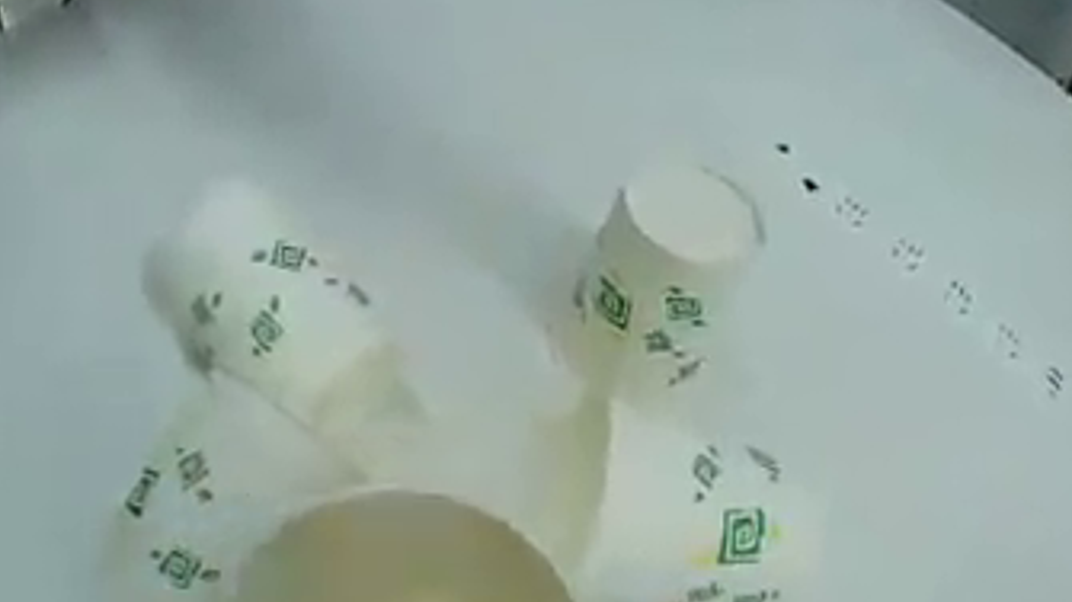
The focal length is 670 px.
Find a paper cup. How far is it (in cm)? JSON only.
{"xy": [680, 235], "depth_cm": 22.6}
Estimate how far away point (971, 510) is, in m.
0.271
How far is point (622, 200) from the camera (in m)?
0.235
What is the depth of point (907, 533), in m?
0.259
